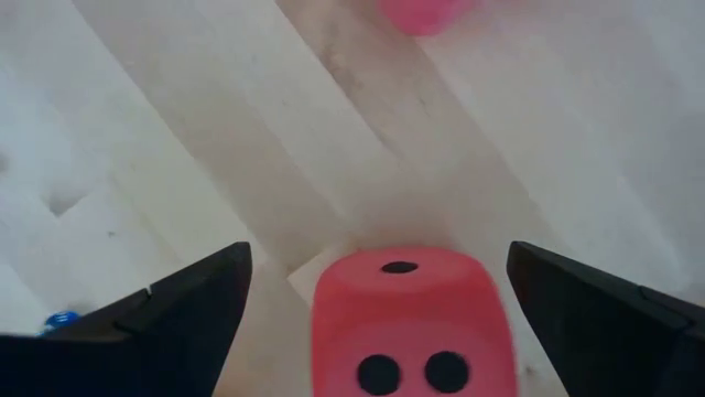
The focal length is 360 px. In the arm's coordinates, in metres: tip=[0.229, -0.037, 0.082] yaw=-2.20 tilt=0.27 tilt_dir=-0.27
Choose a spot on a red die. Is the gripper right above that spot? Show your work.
Red die: pixel (413, 320)
Going straight down, the gripper lands at: (386, 211)
Error right in the picture ~ 0.010 m
Error up in the picture ~ -0.027 m
Picture right, in the arm's axes = (cos(yaw), sin(yaw)) = (cos(-2.20), sin(-2.20)) = (-0.589, -0.808)
Picture up, in the arm's axes = (-sin(yaw), cos(yaw)) = (0.808, -0.589)
Move = error right * picture right + error up * picture up = 0.010 * (-0.589, -0.808) + (-0.027) * (0.808, -0.589) = (-0.028, 0.008) m
Target = tip + move = (0.229, -0.037) + (-0.028, 0.008) = (0.201, -0.029) m
Distance to move = sqrt((-0.028)**2 + 0.008**2) = 0.029 m
Lined up (within 0.02 m)? 0.029 >= 0.02, so no
